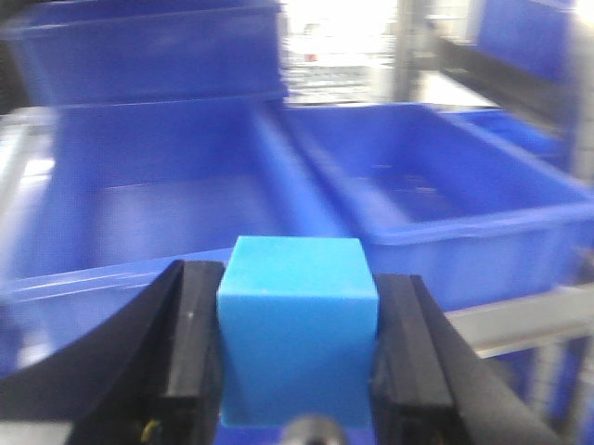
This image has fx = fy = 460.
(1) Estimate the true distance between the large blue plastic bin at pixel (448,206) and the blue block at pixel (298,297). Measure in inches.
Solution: 31.7 in
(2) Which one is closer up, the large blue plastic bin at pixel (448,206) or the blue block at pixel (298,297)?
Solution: Pretty sure it's the blue block.
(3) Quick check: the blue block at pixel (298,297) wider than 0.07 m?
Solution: no
